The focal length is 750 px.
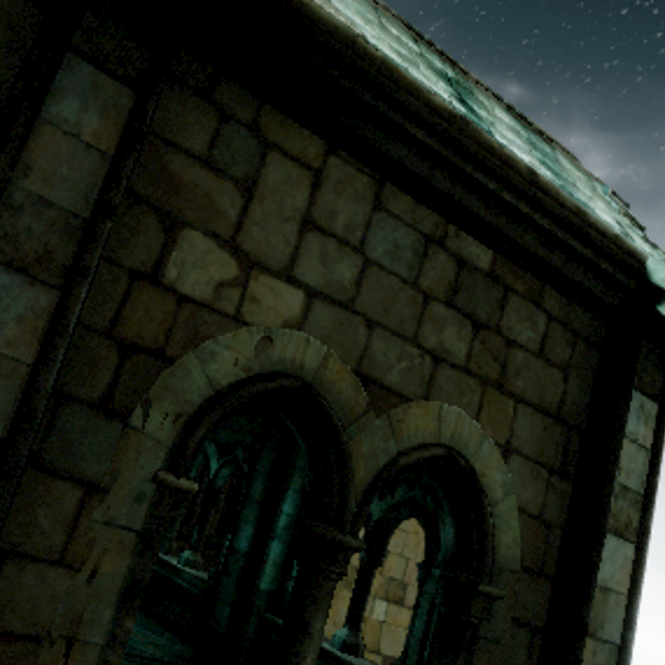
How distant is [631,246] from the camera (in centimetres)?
489

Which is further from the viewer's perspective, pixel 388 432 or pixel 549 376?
pixel 549 376

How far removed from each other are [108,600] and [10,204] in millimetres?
1624

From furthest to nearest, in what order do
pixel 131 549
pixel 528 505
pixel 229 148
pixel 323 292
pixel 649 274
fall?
1. pixel 649 274
2. pixel 528 505
3. pixel 323 292
4. pixel 229 148
5. pixel 131 549

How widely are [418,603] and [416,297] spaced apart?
17.6 feet

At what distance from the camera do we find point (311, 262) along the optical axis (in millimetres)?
3655

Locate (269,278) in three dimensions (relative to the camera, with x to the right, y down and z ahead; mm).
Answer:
(-304, -258, 3504)

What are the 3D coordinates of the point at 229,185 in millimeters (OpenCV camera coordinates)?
(-474, -678, 3361)

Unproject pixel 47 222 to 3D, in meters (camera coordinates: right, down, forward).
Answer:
(-1.07, -0.42, 2.67)

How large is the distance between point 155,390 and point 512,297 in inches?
92.3

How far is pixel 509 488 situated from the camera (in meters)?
4.51

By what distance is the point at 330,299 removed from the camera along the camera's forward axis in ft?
12.3

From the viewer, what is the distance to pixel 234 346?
3.36 m

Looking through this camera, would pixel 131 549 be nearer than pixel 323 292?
Yes

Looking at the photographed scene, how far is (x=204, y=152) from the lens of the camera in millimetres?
3274

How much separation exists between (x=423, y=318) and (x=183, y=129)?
167 centimetres

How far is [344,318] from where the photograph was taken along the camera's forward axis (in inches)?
149

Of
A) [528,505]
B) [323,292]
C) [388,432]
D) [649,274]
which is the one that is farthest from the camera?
[649,274]

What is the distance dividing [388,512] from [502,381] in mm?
5022

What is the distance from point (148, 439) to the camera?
308 cm

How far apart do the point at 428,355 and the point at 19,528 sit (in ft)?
7.48

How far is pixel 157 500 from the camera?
3137 millimetres
